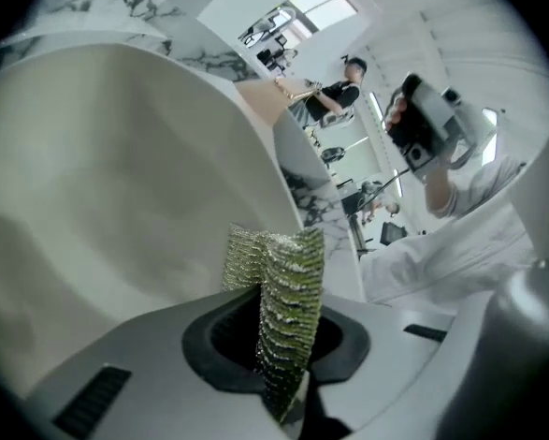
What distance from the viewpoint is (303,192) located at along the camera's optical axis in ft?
0.791

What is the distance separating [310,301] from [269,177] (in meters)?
0.089

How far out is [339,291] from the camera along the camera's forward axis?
106 millimetres

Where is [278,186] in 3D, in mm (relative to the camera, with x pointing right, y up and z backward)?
(3, 26, -108)

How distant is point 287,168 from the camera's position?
0.217 metres

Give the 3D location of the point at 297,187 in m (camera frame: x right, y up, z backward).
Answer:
(0.040, 0.055, -0.238)

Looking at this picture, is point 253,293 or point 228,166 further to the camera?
point 228,166

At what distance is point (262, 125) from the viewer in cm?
10.7

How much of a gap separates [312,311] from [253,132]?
0.125 metres

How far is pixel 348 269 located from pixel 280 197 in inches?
3.43

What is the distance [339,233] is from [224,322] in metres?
0.134

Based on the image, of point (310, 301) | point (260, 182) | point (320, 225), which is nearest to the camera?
point (310, 301)

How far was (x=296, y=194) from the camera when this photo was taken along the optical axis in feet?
0.805

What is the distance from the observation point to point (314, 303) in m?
0.066

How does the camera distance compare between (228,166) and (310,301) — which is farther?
(228,166)

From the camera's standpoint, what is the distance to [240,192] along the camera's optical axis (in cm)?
11.9

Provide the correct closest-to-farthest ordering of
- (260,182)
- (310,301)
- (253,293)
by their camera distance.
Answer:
(310,301) → (253,293) → (260,182)

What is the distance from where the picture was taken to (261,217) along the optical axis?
12.0cm

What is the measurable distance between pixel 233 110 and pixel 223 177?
0.056 meters

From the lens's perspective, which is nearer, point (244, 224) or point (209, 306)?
point (209, 306)

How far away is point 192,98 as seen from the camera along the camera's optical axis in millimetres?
81

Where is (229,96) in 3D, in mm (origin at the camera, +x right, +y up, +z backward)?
(-35, 97, -87)

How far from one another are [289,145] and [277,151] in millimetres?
20
